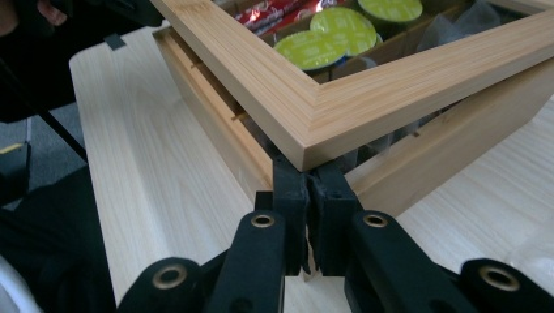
[request] Give the depth of the surface at (468, 18) relative to the camera. Measure in inches. Reply in plain English.
[reply] Roughly 7.9 inches from the viewpoint.
[request] Tell me the distance from the camera to the surface at (173, 176). Measure in inches. Reply in plain English.
[reply] I'd say 9.5 inches.
[request] Hey, which is nearer the camera, the surface at (498, 48) or the surface at (471, 72)? Reply in plain English.
[reply] That's the surface at (471, 72).
[request] What's the spatial distance between the surface at (84, 218) and the surface at (173, 176)? Measure in inches. Reply in plain English.
[reply] That's roughly 5.5 inches.
